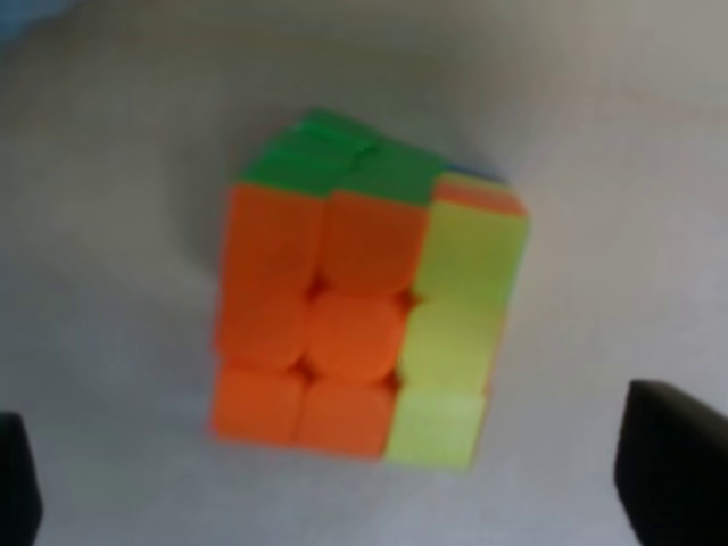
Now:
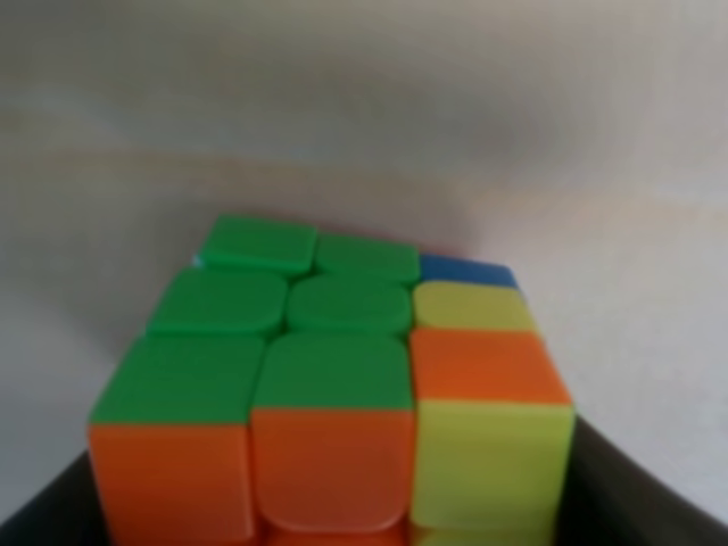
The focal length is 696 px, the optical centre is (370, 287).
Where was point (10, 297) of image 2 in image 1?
[109, 149]
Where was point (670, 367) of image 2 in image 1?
[666, 253]
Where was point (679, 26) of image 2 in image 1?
out of view
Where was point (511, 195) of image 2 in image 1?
[539, 83]
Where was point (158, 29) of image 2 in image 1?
out of view
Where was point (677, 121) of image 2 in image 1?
[685, 25]
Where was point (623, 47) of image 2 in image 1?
out of view
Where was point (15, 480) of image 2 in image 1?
[94, 318]
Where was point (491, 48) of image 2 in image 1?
out of view
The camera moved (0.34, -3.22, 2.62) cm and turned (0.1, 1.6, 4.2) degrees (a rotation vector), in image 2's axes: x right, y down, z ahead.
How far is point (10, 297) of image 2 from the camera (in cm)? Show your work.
In image 1: (109, 149)
Lens distortion: small
Corrected for the turn = (109, 149) rotated by (-0.1, -1.6, -4.2) degrees = (77, 169)
Parallax in y = 169 - 297 = -128 px
Pixels from centre = 169 - 287 = -118 px
Depth = (focal length * move down - pixels from centre * move ahead) / parallax = (696 * (-3.22) - (-118) * 2.62) / (-128) = (-2241.12 - (-309.16)) / (-128) = -1931.96 / (-128) = 15.1 cm
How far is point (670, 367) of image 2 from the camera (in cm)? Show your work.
In image 1: (666, 253)
Lens distortion: small
Corrected for the turn = (666, 253) rotated by (-0.1, -1.6, -4.2) degrees = (640, 234)
Parallax in y = 234 - 367 = -133 px
Pixels from centre = 234 - 287 = -53 px
Depth = (focal length * move down - pixels from centre * move ahead) / parallax = (696 * (-3.22) - (-53) * 2.62) / (-133) = (-2241.12 - (-138.86)) / (-133) = -2102.26 / (-133) = 15.8 cm
